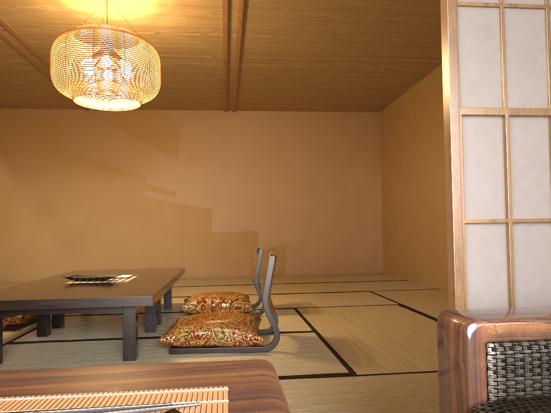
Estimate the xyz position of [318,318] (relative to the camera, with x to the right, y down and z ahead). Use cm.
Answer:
(33, 80, 370)

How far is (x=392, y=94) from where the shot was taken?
6.45m

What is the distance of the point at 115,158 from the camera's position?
696 cm

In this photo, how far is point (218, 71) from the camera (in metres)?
5.41

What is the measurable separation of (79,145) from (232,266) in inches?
112

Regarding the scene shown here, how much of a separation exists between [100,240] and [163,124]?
193 centimetres

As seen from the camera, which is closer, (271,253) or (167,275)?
(271,253)

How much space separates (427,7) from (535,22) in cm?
135

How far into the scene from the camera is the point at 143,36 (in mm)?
4398

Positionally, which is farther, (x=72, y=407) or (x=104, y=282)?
(x=104, y=282)

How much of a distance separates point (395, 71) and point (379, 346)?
12.2 ft

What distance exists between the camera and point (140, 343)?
2.97 m

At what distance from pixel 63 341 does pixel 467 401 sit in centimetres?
286

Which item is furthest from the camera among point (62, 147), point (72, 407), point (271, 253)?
point (62, 147)

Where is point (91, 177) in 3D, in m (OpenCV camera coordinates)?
(-2.67, -0.56, 6.92)

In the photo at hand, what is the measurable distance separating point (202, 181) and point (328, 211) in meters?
1.95

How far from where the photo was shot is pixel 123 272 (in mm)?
3979

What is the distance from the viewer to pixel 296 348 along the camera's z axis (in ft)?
9.15

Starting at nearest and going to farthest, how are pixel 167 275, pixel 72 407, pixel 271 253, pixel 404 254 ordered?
pixel 72 407
pixel 271 253
pixel 167 275
pixel 404 254

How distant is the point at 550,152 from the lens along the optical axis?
1307 mm

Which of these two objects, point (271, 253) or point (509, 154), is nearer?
point (509, 154)

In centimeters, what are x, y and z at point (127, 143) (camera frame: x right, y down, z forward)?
(-216, -106, 699)

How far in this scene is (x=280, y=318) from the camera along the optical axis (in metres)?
3.73
